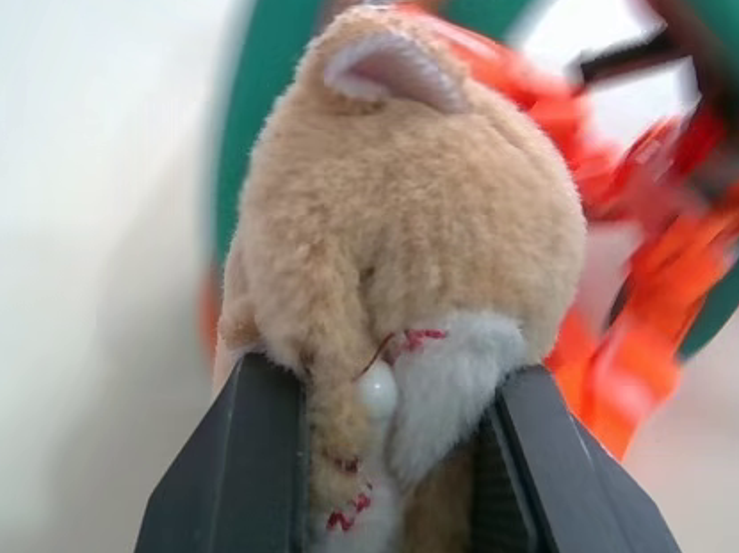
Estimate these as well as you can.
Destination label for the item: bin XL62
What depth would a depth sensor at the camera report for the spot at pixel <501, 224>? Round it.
8 centimeters.

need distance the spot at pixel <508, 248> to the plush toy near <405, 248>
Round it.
1 centimeter.

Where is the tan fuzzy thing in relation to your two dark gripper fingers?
It is between the two gripper fingers.

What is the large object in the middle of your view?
It is a tan and white plush toy.

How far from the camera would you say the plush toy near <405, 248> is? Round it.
7 centimeters.

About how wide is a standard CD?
About 12 centimetres

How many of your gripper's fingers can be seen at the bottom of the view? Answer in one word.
Two

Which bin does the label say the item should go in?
Bin XL62

